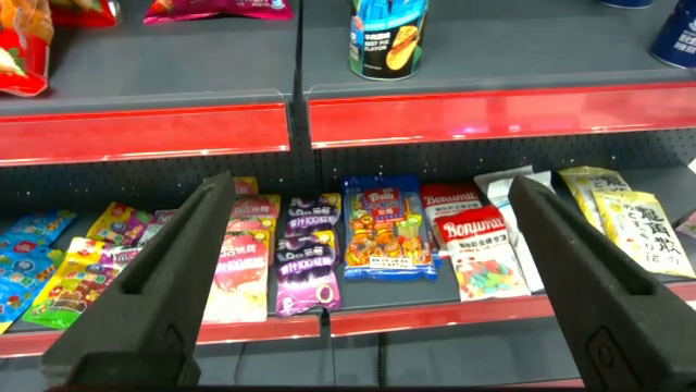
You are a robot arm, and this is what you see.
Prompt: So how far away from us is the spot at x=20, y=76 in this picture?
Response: roughly 292 mm

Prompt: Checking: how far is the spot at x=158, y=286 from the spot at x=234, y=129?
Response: roughly 232 mm

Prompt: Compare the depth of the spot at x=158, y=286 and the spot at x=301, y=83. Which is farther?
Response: the spot at x=301, y=83

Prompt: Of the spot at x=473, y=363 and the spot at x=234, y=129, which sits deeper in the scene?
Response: the spot at x=473, y=363

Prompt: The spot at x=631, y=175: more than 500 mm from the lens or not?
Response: yes

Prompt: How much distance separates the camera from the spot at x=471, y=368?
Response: roughly 915 mm

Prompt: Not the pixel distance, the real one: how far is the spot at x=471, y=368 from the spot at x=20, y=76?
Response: roughly 1009 mm

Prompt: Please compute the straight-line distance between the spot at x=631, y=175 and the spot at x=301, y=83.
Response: roughly 852 mm

